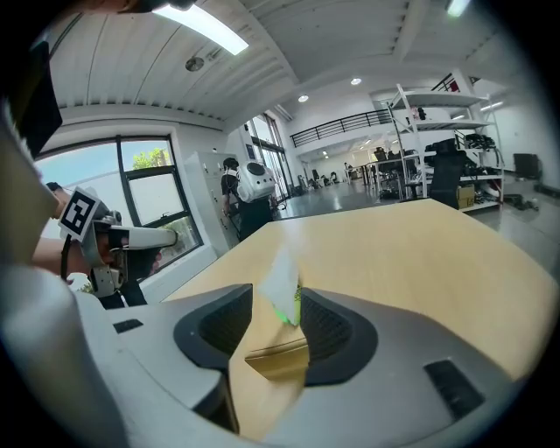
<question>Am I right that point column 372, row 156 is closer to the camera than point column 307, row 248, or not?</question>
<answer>no</answer>
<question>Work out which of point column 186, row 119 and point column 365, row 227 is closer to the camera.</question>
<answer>point column 365, row 227</answer>
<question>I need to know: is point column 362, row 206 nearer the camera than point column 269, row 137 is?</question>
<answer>yes</answer>
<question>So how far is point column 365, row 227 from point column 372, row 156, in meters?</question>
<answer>roughly 5.56 meters</answer>
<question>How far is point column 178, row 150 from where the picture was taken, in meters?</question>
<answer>roughly 1.74 meters</answer>
